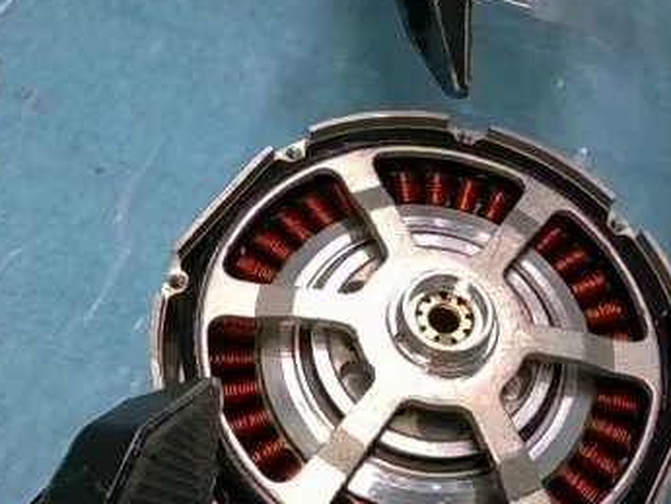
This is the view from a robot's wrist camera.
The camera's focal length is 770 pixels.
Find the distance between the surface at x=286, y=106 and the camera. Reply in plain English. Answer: Looking through the camera, the surface at x=286, y=106 is about 19.7cm away.
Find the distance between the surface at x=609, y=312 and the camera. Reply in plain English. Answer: Looking through the camera, the surface at x=609, y=312 is about 13.1cm away.
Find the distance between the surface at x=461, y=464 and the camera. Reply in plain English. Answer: Looking through the camera, the surface at x=461, y=464 is about 12.0cm away.
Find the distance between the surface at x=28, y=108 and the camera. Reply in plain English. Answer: Looking through the camera, the surface at x=28, y=108 is about 18.8cm away.
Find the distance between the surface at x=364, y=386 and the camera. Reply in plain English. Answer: Looking through the camera, the surface at x=364, y=386 is about 12.6cm away.
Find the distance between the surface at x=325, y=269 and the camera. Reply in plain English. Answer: Looking through the camera, the surface at x=325, y=269 is about 13.3cm away.
